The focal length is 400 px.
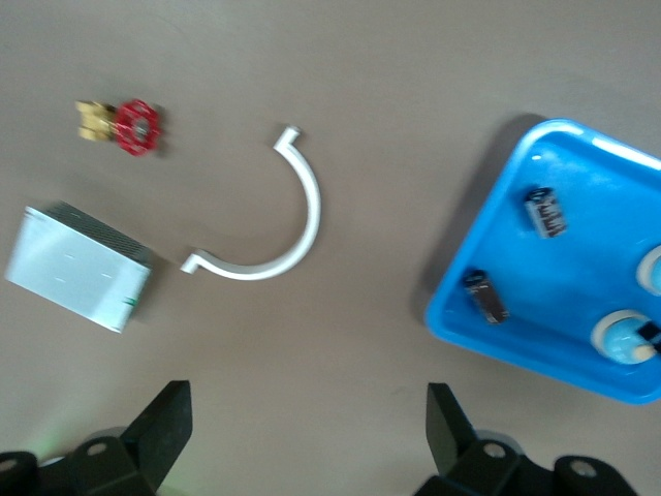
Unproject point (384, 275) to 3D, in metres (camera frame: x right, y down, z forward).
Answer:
(0.060, 0.027, 0.471)

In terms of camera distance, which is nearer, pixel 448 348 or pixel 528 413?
pixel 448 348

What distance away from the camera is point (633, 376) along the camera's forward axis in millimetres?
505

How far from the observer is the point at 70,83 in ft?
1.289

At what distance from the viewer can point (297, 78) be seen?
1.279 ft

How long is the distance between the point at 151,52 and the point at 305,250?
245 millimetres

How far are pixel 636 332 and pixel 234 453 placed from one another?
0.548 meters

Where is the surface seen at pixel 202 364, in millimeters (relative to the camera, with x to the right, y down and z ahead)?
(-171, 146, 523)

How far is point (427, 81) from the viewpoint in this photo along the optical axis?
15.36 inches

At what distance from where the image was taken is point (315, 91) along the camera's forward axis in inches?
15.52

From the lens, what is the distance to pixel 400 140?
1.351 ft

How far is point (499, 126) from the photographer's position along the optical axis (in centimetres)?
40.6

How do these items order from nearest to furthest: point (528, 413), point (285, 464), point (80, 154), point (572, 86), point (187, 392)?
point (187, 392), point (572, 86), point (80, 154), point (528, 413), point (285, 464)

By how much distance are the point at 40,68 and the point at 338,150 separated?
0.989ft

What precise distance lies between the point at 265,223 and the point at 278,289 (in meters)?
0.084

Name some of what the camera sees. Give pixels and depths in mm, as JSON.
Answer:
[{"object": "red valve", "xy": [134, 126], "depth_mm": 371}, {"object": "grey metal box", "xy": [77, 269], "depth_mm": 431}]

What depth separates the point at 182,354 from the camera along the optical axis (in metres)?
0.517
